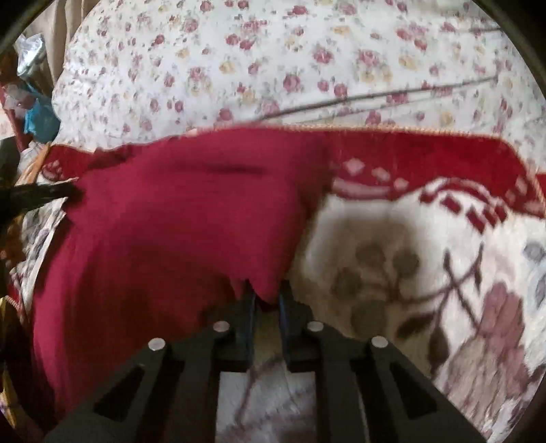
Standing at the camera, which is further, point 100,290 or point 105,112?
point 105,112

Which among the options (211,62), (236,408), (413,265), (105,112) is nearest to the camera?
(236,408)

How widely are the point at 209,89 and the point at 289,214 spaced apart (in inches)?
10.68

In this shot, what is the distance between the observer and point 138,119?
0.331 metres

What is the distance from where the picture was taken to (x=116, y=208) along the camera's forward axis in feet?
0.617

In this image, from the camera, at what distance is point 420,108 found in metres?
0.183

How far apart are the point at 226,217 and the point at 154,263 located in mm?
73

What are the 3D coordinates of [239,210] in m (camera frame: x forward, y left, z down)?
(0.140, 0.016, -0.015)

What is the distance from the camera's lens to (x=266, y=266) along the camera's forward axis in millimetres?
120

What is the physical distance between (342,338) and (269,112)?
291 millimetres

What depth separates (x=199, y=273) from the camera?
14.1 cm

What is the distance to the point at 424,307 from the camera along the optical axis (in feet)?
0.347

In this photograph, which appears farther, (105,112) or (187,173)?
(105,112)

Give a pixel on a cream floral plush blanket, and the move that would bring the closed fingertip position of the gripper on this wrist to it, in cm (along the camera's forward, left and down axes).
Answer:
(427, 273), offset (-1.1, -12.0, -0.7)

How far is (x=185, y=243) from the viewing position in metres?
0.149

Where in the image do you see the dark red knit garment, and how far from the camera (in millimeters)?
(177,232), 153 millimeters

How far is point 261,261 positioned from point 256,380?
76mm

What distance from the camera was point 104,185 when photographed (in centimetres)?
21.2

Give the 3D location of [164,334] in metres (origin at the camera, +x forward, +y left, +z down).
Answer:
(0.121, 0.069, 0.071)
